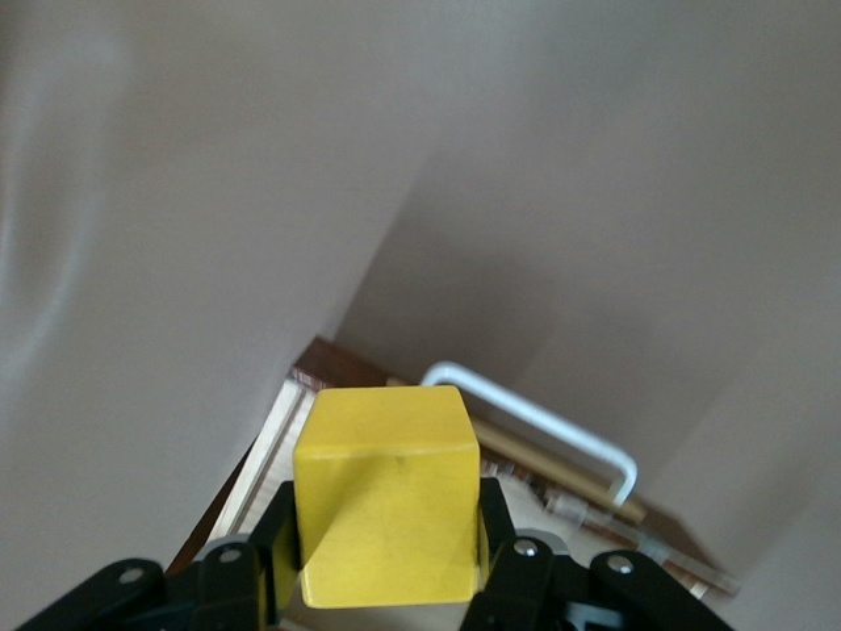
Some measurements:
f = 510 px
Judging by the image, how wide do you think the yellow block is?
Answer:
4.9 cm
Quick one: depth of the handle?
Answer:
34.0 cm
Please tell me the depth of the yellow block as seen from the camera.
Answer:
13.6 cm
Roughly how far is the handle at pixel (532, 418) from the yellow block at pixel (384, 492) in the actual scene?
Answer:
22.2 cm
